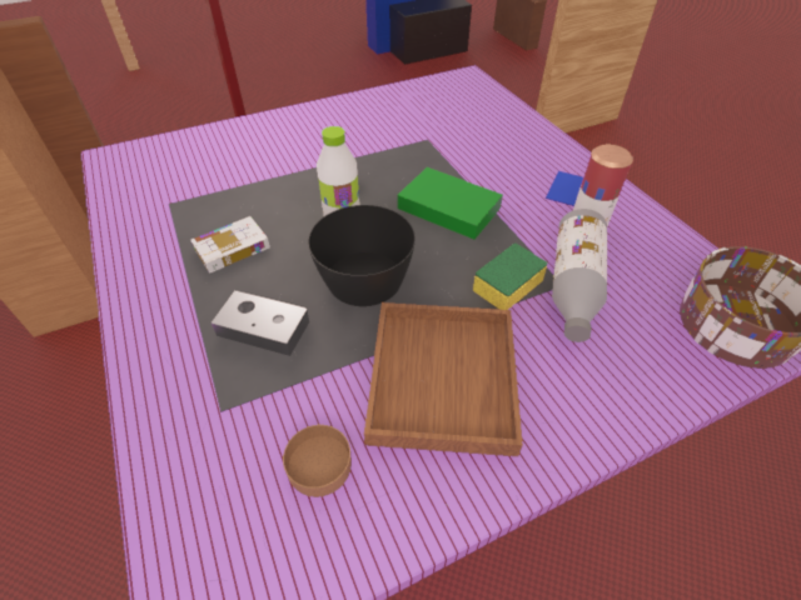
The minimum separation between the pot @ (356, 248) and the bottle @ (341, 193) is 2.3 cm.
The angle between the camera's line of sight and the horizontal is 48°.
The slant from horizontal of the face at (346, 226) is 78°.
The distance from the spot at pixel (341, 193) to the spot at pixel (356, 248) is 8.1 cm.
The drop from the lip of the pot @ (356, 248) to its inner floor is 7.2 cm.
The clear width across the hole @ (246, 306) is 2.2 cm.
